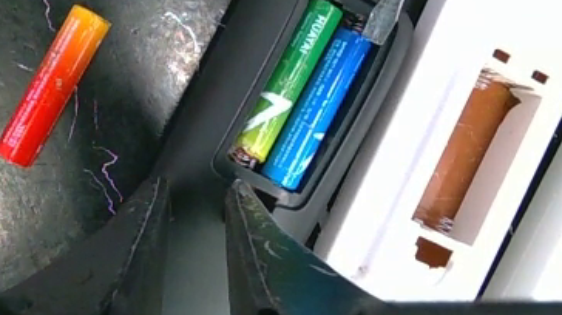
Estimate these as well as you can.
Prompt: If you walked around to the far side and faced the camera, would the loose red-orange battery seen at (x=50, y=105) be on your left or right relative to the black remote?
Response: right

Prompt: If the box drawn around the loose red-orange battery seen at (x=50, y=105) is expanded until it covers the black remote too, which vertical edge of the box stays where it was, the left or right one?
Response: left

